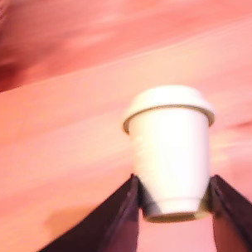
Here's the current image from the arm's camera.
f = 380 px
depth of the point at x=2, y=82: 29.2 cm
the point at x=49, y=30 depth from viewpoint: 32.3 cm
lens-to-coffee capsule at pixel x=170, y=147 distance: 11.8 cm
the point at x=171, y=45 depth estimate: 31.4 cm
